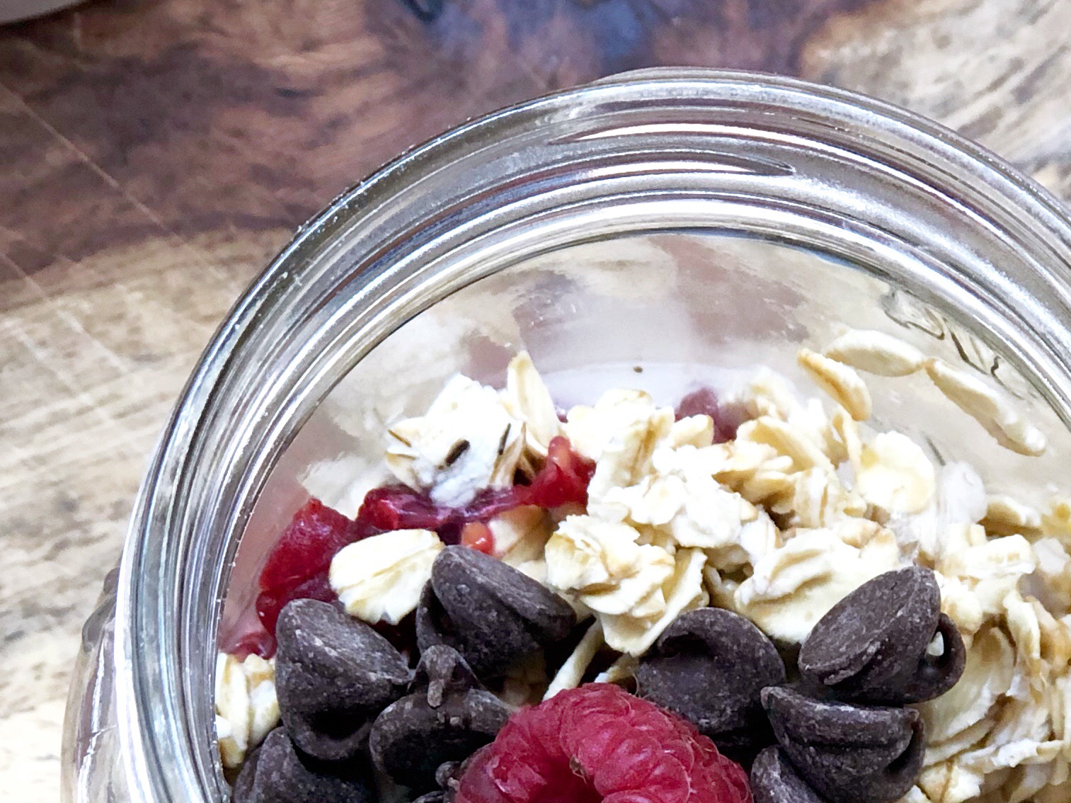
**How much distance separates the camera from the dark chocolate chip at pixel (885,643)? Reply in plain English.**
From where the picture was taken, the dark chocolate chip at pixel (885,643) is about 26.2 cm away.

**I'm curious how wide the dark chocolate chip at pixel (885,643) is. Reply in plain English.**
To fit around the dark chocolate chip at pixel (885,643), the fingers should spread 1.0 cm.

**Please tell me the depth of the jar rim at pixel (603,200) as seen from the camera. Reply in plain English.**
In camera coordinates, the jar rim at pixel (603,200) has a depth of 29.0 cm.

